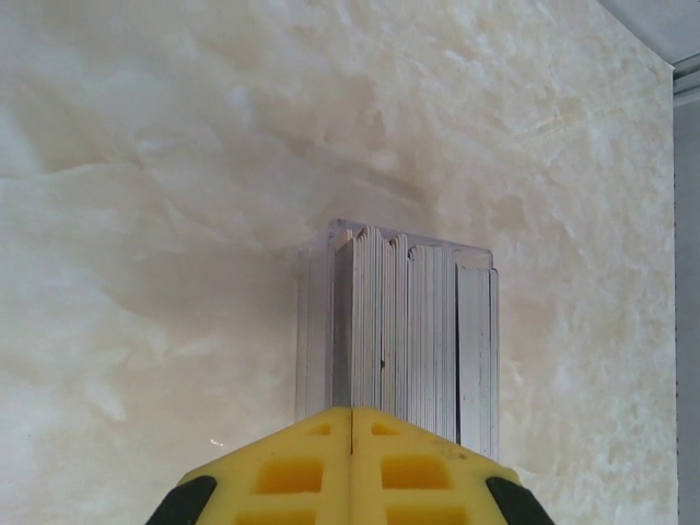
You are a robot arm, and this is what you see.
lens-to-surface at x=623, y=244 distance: 14.4 inches
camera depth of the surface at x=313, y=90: 8.2 inches
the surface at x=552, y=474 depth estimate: 11.4 inches
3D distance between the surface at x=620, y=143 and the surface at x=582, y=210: 3.8 inches
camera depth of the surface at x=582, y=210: 13.2 inches
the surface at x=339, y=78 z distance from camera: 8.6 inches
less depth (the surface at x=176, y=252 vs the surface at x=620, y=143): the surface at x=176, y=252
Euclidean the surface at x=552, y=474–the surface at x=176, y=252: 11.0 inches
